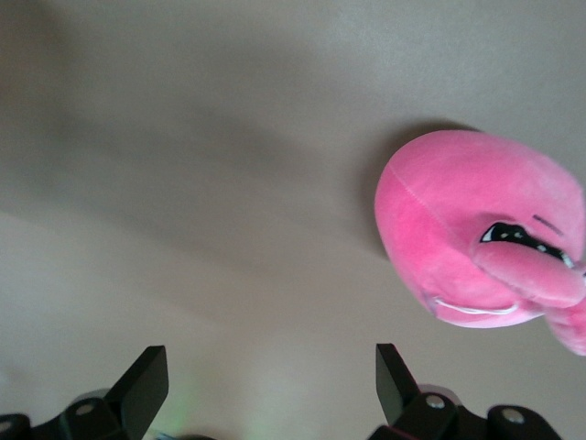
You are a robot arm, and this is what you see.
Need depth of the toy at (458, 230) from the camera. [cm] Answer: around 25.0 cm
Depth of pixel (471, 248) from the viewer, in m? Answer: around 0.225 m
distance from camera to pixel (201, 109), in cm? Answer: around 35.5 cm
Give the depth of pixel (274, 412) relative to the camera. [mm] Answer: around 547 mm
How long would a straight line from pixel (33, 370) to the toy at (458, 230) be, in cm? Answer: around 65.5 cm
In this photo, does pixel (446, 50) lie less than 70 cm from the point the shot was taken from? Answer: yes
